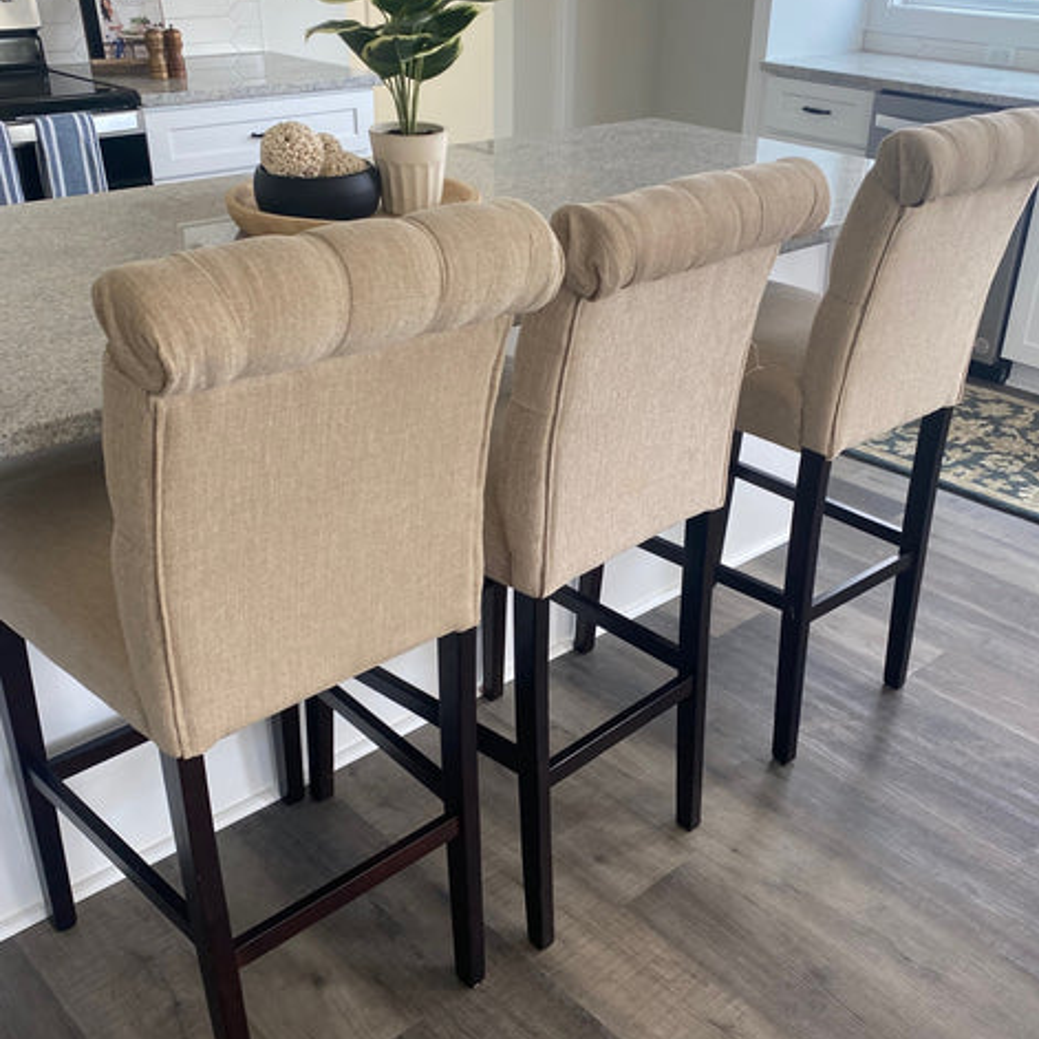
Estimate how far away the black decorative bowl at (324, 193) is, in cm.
153.8
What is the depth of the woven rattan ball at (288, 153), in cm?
153.2
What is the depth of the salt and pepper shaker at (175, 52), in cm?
352.5
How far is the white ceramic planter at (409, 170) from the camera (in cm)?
163.2
